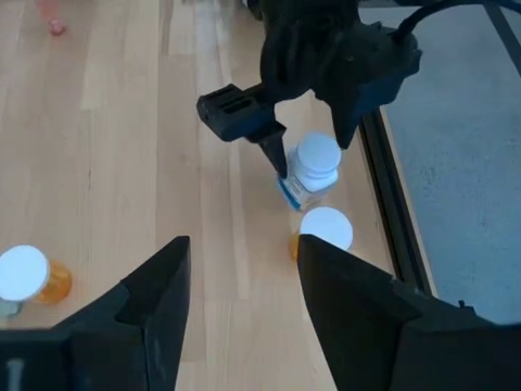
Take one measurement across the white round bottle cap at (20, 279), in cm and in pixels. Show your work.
True size ≈ 4.4 cm
Opposite edges: (20, 246), (20, 300)
Apparent size = 300 - 246 = 54 px
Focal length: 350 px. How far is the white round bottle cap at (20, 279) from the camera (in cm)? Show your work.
Distance from the camera = focal length · true size / apparent size = 350 · 4.4 / 54 = 28.5 cm
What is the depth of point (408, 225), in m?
0.359
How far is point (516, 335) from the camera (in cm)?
3.9
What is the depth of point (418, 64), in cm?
22.8
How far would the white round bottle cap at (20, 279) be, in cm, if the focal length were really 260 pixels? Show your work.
Distance from the camera = focal length · true size / apparent size = 260 · 4.4 / 54 = 21.2 cm
